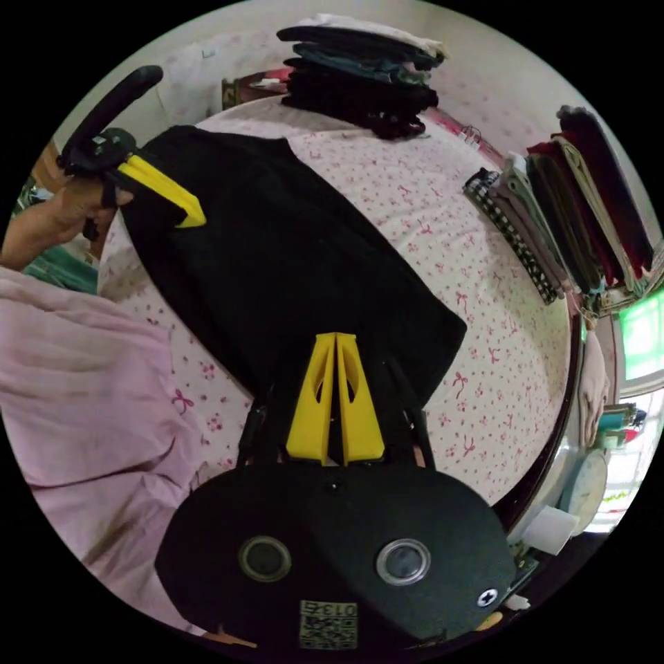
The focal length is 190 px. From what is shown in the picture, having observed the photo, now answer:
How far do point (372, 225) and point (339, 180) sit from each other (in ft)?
0.534

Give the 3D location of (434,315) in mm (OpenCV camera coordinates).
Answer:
(158, -33, 270)

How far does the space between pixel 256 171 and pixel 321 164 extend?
0.508ft

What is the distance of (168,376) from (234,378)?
0.108m

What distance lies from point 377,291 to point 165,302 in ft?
1.065

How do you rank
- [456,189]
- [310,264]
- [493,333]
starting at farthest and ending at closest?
[456,189] > [493,333] > [310,264]

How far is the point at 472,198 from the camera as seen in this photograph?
409mm

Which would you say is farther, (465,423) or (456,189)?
(456,189)

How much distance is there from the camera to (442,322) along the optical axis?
0.269 metres

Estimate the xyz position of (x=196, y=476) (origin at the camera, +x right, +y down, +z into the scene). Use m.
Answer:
(-0.193, 0.200, 0.199)

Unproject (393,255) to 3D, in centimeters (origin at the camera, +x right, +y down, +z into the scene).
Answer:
(10.0, -12.8, 27.9)

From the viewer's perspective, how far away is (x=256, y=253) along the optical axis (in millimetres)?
247

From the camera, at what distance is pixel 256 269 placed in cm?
24.4

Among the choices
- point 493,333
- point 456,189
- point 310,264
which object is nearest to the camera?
point 310,264

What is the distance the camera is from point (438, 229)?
1.141ft

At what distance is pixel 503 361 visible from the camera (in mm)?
316

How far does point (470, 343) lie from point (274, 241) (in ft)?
1.231

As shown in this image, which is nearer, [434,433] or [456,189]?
[434,433]

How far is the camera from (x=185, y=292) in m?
0.232

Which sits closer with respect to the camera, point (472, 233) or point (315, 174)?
point (315, 174)

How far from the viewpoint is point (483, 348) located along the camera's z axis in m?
0.310

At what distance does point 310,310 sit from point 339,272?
7.0cm

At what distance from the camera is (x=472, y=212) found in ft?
1.299
